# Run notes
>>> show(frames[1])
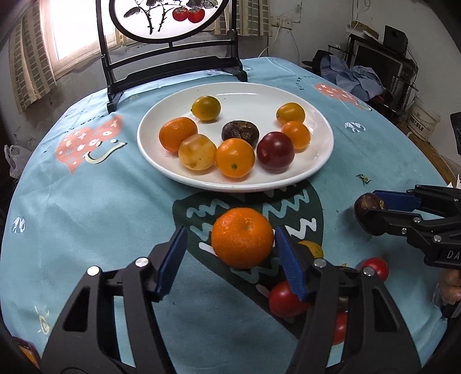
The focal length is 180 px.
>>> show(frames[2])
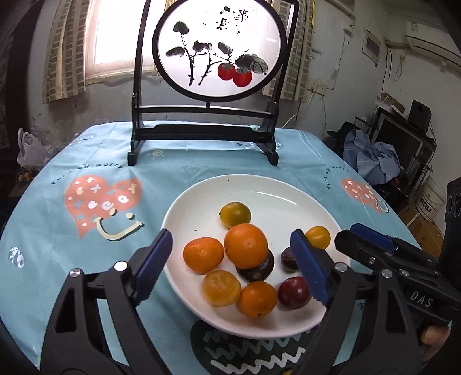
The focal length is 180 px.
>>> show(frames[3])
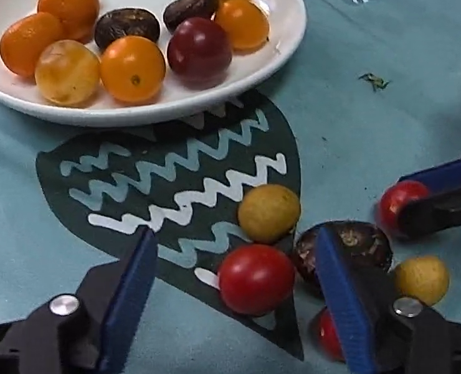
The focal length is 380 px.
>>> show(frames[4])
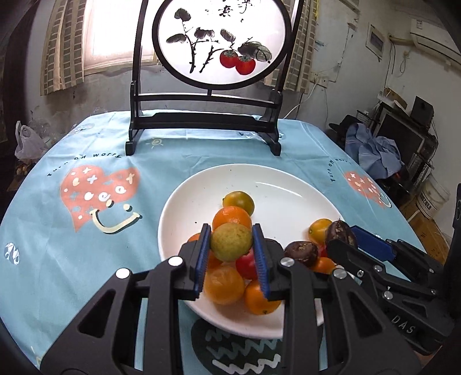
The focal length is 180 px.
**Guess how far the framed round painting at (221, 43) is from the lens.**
0.291 m.

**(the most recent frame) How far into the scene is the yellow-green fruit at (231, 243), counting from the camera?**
0.105 m.

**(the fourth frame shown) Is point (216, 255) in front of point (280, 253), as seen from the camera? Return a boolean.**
False

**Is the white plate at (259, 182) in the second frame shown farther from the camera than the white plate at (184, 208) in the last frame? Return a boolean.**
True

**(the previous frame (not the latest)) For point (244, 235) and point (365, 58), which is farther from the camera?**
Point (365, 58).

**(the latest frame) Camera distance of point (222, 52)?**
0.305 m.

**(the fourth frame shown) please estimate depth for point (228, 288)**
0.134 m.

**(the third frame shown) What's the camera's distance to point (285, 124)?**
0.228 m.

